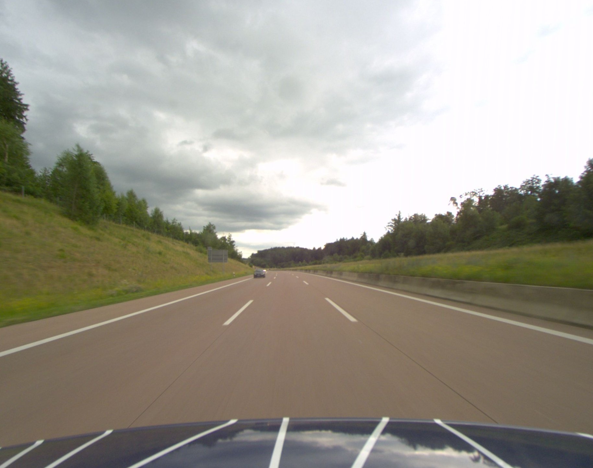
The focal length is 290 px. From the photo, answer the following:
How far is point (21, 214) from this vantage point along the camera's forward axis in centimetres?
2679

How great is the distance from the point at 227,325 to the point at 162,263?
112 ft

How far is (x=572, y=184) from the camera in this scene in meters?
52.6

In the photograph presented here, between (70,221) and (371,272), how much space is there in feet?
112

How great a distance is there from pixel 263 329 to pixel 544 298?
733 centimetres

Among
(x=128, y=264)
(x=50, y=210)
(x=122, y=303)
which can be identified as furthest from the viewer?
(x=50, y=210)

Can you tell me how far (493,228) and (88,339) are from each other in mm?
87856

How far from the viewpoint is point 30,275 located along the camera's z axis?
16.6m

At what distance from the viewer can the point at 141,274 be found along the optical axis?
28.5 meters

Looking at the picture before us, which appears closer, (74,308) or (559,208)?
(74,308)

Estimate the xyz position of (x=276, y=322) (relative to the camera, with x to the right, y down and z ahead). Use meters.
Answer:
(-0.61, 2.69, 8.59)

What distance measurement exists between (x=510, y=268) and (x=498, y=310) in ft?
9.67

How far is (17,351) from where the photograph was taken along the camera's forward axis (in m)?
5.97

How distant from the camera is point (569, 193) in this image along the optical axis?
52.4 metres

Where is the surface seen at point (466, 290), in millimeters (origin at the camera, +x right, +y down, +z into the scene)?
(6235, 2139, 10904)

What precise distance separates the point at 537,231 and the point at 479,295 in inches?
2427

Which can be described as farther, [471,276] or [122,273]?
[122,273]

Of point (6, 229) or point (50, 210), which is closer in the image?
point (6, 229)

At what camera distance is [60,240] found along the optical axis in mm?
25965

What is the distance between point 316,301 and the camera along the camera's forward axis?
43.4ft

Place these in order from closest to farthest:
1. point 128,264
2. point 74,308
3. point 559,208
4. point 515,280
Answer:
point 515,280 < point 74,308 < point 128,264 < point 559,208

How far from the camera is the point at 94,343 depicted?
6.54 metres

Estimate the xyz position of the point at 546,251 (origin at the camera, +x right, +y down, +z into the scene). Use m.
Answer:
(33.45, 2.59, 40.79)
